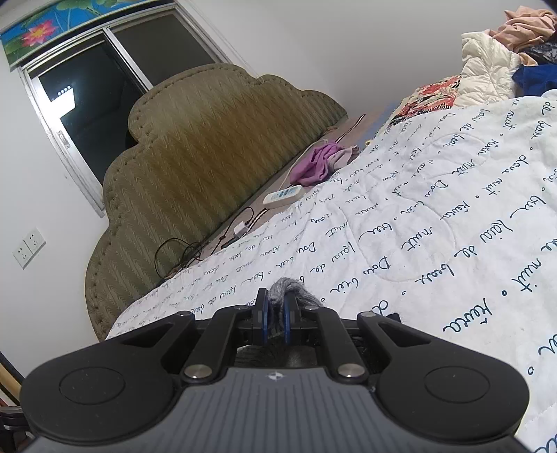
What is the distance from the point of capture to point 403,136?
49.1 cm

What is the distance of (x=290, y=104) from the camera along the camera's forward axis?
1527 mm

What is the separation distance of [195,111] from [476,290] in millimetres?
1319

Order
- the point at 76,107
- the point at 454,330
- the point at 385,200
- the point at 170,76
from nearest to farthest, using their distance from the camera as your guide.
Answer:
the point at 454,330 < the point at 385,200 < the point at 76,107 < the point at 170,76

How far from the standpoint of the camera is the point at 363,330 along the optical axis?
0.267 feet

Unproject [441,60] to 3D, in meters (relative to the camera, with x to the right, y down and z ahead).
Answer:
(1.063, -1.101, 1.127)

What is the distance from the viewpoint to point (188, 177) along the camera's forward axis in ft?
3.673

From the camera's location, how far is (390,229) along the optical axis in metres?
0.313

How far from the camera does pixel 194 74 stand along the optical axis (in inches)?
46.43

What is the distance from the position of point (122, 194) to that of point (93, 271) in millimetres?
340

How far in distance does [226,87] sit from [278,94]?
36.6 cm

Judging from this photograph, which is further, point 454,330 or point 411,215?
point 411,215

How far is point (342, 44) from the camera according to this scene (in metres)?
1.485

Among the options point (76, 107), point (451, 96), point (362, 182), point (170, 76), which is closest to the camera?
point (362, 182)

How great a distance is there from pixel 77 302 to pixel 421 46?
2.326 m

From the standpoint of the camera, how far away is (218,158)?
1214 mm

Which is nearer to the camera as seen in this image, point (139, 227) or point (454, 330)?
point (454, 330)

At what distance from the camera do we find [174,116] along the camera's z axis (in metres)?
1.096

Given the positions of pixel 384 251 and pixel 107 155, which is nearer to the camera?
pixel 384 251

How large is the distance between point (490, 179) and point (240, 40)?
5.744ft

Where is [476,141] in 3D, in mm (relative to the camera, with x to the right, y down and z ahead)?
(304, -138, 289)

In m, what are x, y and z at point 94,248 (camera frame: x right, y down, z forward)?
(-0.726, 0.064, 0.869)

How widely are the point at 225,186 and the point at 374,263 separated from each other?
1.032m
